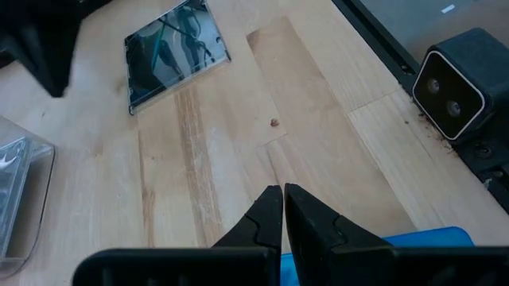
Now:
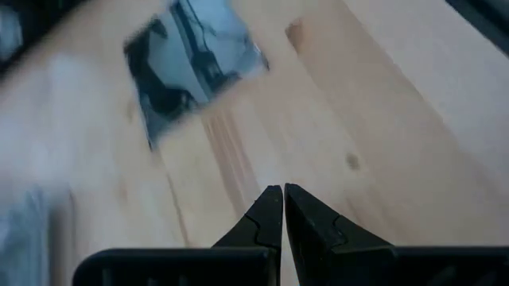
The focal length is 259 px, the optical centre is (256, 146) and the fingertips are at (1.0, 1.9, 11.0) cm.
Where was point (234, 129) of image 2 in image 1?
[197, 100]
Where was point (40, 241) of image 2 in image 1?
[18, 182]
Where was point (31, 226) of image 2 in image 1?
[15, 165]
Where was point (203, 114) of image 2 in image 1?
[176, 89]
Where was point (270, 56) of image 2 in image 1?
[232, 51]
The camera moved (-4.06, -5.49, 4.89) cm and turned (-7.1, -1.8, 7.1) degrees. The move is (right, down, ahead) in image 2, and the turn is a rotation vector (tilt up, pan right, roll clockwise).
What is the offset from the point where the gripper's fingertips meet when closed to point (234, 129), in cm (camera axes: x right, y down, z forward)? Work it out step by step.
In image 1: (197, 100)
Lens distortion: small
Corrected for the turn = (197, 100) rotated by (7.1, 1.8, -7.1) degrees = (197, 74)
Shift in y = 74 - 129 = -55 px
Pixels from centre = 74 - 146 = -72 px
Depth = (focal length × move down - pixels from centre × move ahead) / shift = (259 × (-5.49) - (-72) × 4.89) / (-55) = (-1421.91 - (-352.08)) / (-55) = -1069.83 / (-55) = 19.5 cm
Right of the camera = (x - centre x) × depth / focal length = (234 - 256) × 19.5 / 259 = -1.7 cm
Down from the camera = (y - centre y) × depth / focal length = (129 - 146) × 19.5 / 259 = -1.3 cm
Offset = (right, down, depth) - fingertips = (-1.7, -1.3, 19.5) - (1.0, 1.9, 11.0) = (-2.7, -3.2, 8.5) cm
Between the fingers? no
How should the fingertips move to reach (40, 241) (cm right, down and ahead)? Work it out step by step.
In image 1: (18, 182)
Lens distortion: small
Corrected for the turn = (18, 182) rotated by (7.1, 1.8, -7.1) degrees = (40, 177)
Shift in y = 177 - 241 = -64 px
Pixels from centre = 177 - 146 = 31 px
Depth = (focal length × move down - pixels from centre × move ahead) / shift = (259 × (-5.49) - 31 × 4.89) / (-64) = (-1421.91 - 151.59) / (-64) = -1573.5 / (-64) = 24.6 cm
Right of the camera ≈ -20.9 cm
Down from the camera ≈ 9.1 cm
Offset = (right, down, depth) - fingertips = (-20.9, 9.1, 24.6) - (1.0, 1.9, 11.0) = (-21.9, 7.2, 13.6) cm
Between the fingers? no
